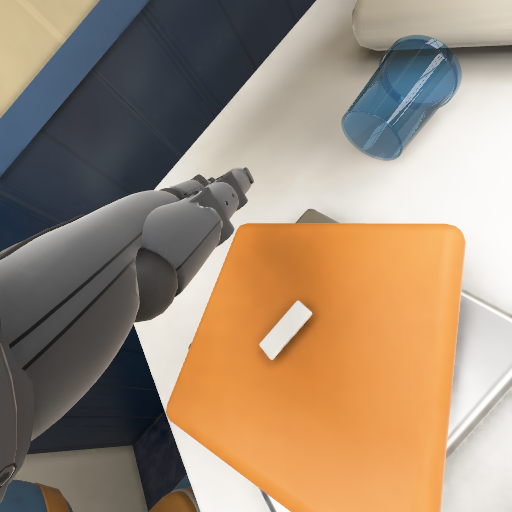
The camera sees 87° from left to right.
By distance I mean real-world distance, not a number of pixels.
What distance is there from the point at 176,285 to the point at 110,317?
28mm

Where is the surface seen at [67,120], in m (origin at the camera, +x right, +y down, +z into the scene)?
(-0.453, -0.326, 0.646)

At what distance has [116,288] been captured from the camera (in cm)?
6.8

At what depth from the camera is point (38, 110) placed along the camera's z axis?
0.61m

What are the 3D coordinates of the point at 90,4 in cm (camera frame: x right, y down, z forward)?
(-35.4, -53.8, 57.5)

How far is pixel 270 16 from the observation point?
0.78 m

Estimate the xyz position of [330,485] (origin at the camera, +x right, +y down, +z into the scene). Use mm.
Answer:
(45, 139, 163)

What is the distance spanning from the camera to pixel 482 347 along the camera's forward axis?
7.50 inches

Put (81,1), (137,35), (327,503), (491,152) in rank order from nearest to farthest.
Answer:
(327,503)
(491,152)
(81,1)
(137,35)

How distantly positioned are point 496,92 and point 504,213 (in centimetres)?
16.3

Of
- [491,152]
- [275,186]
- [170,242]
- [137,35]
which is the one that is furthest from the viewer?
[137,35]

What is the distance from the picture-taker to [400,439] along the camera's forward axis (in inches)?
6.11

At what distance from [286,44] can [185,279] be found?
75.7cm

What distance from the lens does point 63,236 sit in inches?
2.77

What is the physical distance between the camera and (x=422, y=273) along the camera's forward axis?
7.40 inches

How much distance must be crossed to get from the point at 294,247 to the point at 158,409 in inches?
59.24

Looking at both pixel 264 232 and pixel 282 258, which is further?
pixel 264 232

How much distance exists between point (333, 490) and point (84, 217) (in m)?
0.20

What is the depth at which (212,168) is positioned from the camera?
1.858ft

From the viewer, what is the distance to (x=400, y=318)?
18.3 cm

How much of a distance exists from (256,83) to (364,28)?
0.29 m

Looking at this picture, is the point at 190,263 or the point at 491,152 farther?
the point at 491,152

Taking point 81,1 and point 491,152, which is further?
point 81,1
